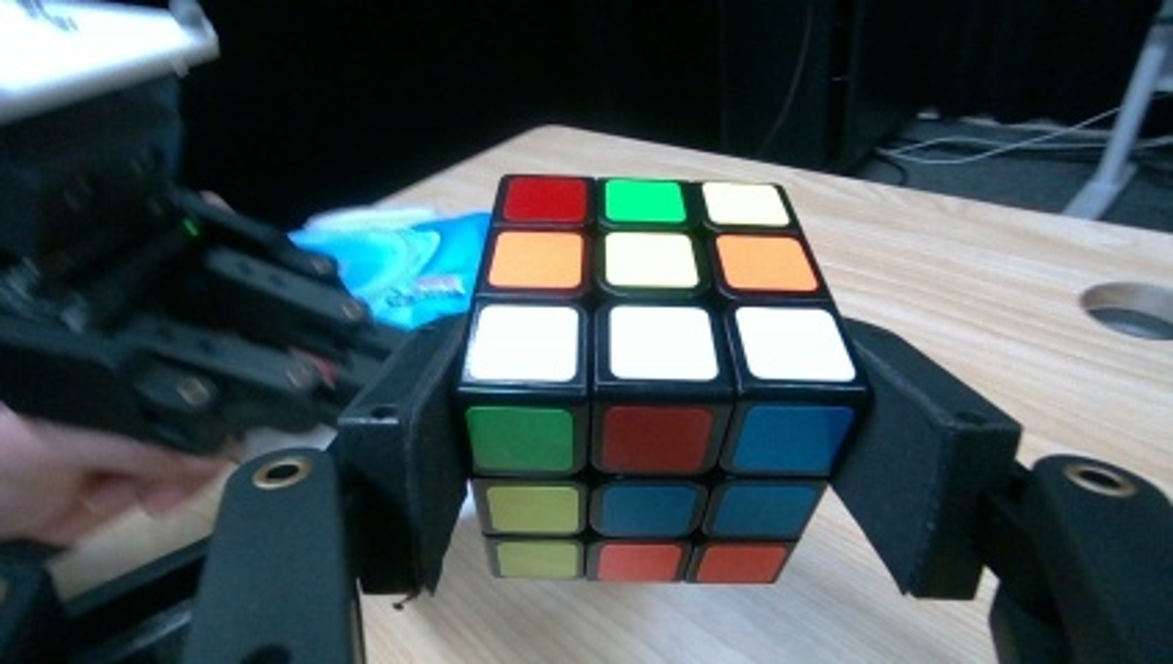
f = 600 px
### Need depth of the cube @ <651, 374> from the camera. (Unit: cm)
Maybe 7.1 centimeters.

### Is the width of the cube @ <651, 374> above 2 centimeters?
Yep

